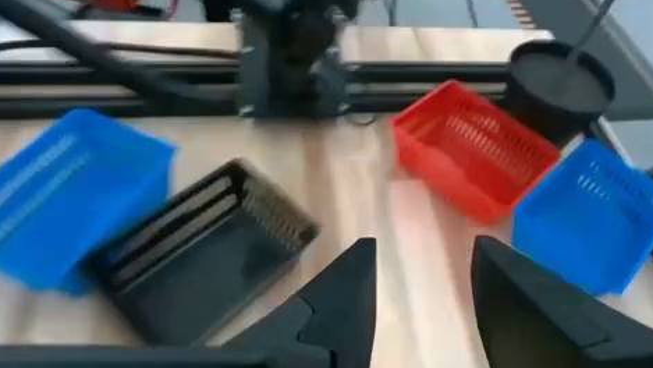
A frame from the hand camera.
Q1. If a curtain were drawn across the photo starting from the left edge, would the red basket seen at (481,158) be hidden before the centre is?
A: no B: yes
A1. A: no

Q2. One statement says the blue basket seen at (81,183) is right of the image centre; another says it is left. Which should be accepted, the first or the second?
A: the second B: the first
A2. A: the second

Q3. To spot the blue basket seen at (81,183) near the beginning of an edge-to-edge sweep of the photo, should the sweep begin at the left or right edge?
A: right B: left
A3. B: left

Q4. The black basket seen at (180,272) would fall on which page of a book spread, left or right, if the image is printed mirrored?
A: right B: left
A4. A: right

